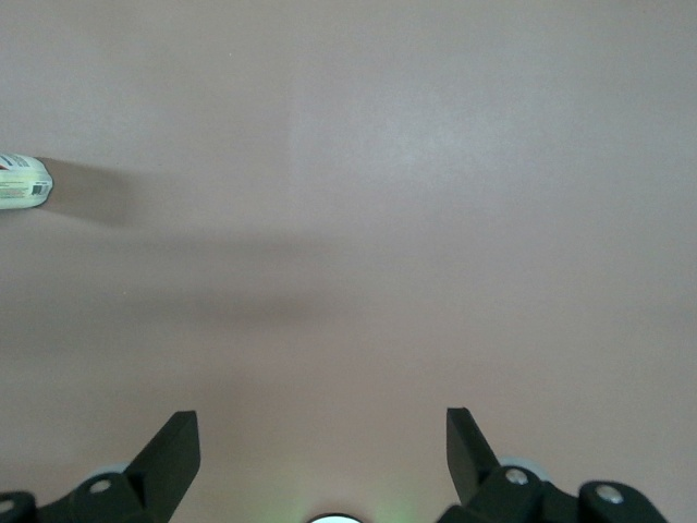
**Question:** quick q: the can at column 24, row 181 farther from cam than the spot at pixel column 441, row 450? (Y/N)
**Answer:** N

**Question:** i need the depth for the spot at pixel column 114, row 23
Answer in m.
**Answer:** The depth is 0.560 m.

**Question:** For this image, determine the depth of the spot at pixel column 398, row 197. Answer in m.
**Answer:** About 0.605 m.

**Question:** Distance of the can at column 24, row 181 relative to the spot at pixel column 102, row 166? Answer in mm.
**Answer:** Roughly 94 mm.

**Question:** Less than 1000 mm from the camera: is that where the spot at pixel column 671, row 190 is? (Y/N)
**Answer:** Y

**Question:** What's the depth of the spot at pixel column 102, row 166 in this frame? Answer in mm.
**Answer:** Close to 595 mm.

